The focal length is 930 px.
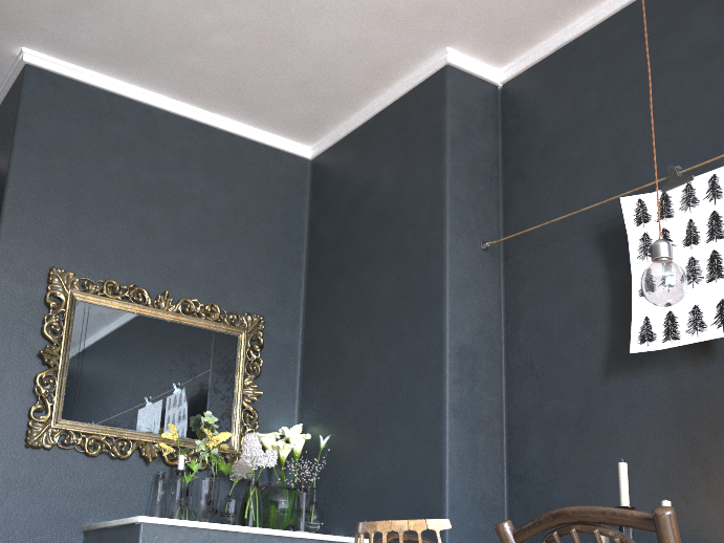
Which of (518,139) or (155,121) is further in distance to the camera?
(155,121)

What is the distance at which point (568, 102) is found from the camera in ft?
12.6

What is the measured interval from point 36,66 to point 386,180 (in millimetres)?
1647

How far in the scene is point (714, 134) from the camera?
3.20m

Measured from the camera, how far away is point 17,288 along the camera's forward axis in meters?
3.81

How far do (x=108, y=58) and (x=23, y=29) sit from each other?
375 millimetres

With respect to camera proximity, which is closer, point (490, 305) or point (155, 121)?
point (490, 305)

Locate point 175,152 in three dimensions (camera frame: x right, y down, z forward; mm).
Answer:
(-893, -567, 4446)

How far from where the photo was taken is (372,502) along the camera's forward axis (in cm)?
378

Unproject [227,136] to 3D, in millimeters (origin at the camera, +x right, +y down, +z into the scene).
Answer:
(-670, -669, 4651)

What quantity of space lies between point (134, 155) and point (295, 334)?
115 cm

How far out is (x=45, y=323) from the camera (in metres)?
3.80

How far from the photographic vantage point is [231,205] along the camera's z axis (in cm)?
455

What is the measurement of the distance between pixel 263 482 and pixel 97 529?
749mm

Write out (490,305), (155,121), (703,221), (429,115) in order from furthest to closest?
(155,121) > (429,115) > (490,305) > (703,221)

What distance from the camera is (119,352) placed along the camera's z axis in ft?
13.0

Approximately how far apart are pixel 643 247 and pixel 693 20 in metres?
0.86

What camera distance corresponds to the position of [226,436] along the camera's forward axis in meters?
4.01

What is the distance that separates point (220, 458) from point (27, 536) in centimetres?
91

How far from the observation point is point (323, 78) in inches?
169

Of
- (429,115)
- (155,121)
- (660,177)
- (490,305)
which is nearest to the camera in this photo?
(660,177)

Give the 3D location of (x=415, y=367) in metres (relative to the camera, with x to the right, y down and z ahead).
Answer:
(0.22, 0.39, 3.75)

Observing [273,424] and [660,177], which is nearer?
[660,177]
